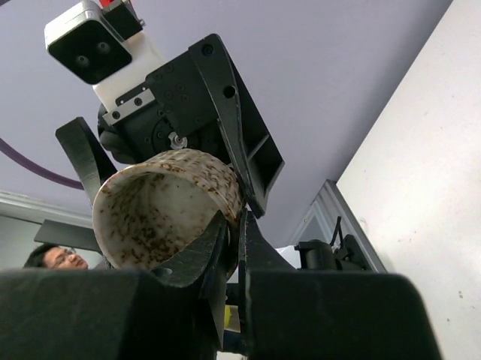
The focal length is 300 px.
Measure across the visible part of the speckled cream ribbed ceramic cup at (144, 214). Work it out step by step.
Physical span ≈ 7.5 cm
Opposite edges: (97, 240), (229, 169)
Apparent span = sqrt((229 - 97)^2 + (240 - 169)^2) = 150 px
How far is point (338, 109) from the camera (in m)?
0.694
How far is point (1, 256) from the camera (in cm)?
215.4
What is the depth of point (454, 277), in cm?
41.4
